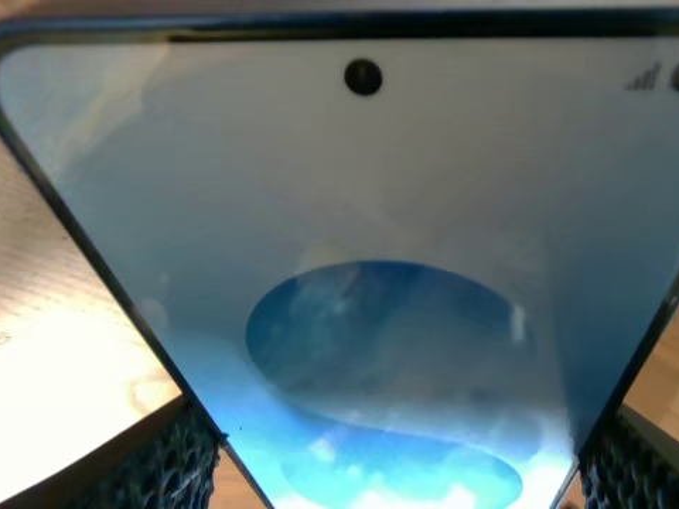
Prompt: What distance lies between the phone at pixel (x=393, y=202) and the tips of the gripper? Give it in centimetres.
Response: 5.3 centimetres

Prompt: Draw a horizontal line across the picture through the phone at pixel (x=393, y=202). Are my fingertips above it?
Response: no

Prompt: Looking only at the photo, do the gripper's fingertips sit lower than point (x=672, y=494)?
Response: no

